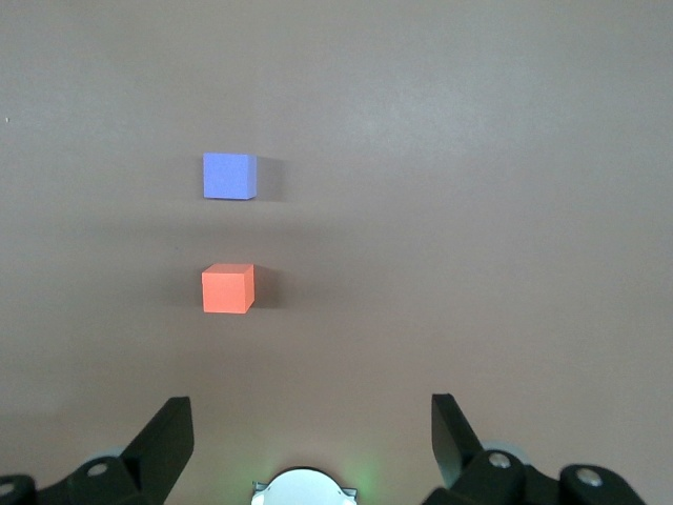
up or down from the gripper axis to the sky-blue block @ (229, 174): up
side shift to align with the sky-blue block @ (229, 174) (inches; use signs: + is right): -5.3
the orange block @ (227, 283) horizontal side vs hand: left
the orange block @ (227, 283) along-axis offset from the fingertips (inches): 16.6
